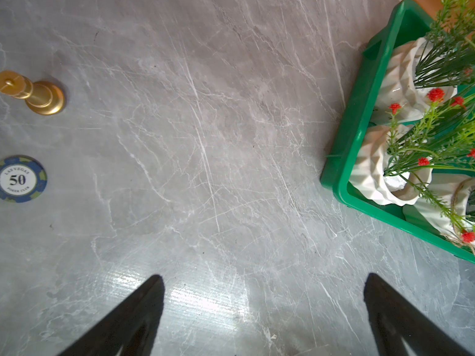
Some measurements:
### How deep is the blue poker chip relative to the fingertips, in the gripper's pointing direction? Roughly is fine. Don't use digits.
Eleven centimetres.

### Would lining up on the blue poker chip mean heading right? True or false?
False.

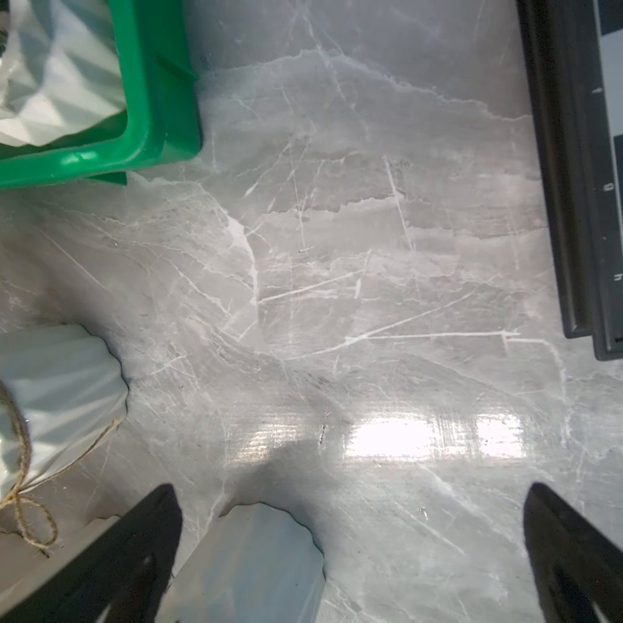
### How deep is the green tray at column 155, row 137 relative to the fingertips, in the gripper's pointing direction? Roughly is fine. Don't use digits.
Eleven centimetres.

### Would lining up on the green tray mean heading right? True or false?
False.

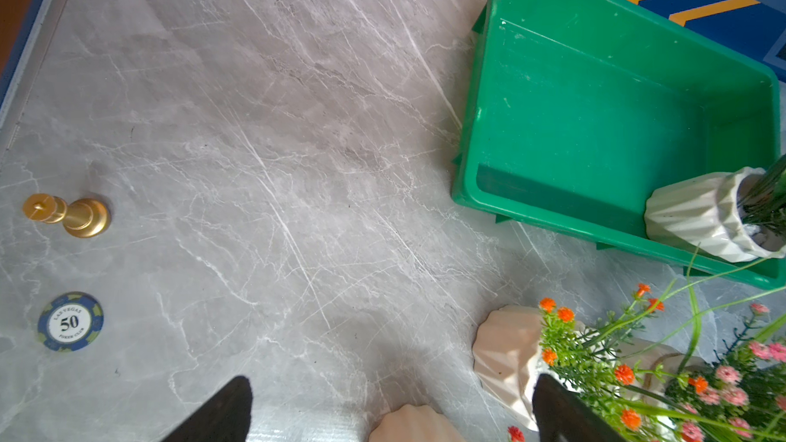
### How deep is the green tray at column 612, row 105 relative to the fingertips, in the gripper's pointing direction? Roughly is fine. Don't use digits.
Thirty-three centimetres.

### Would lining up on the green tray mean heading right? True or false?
True.

